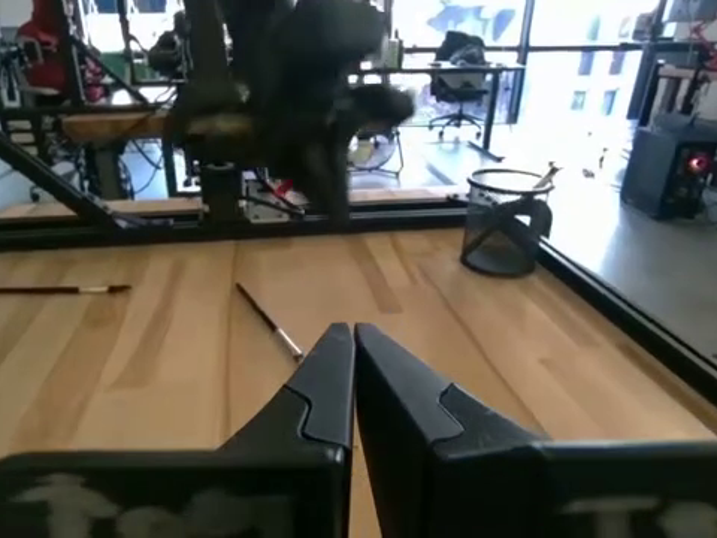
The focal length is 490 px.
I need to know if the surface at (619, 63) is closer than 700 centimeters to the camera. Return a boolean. true
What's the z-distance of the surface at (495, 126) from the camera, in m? Along the camera's viewing axis, the surface at (495, 126) is 4.642 meters out.
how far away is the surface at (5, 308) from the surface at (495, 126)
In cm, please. Between the surface at (495, 126) and the surface at (5, 308), the distance is 469.6 centimeters.
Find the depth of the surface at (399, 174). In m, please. From where the picture was taken, the surface at (399, 174) is about 3.677 meters away.
